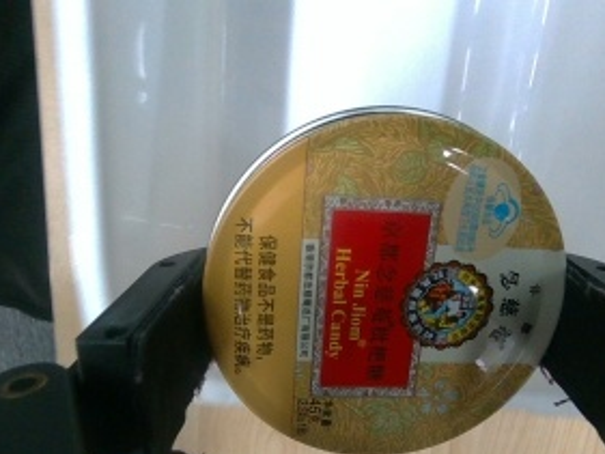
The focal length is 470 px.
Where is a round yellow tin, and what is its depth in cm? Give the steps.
Pixel: (386, 265)
Edge pixels: (205, 280), (563, 280)
Apparent size = 563 - 205 = 358 px
Actual size ~ 6.6 cm
Distance from the camera = focal length * actual size / apparent size = 470 * 6.6 / 358 = 8.7 cm
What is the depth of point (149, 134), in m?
0.221
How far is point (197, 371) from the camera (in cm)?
8.8
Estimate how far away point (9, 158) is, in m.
0.244
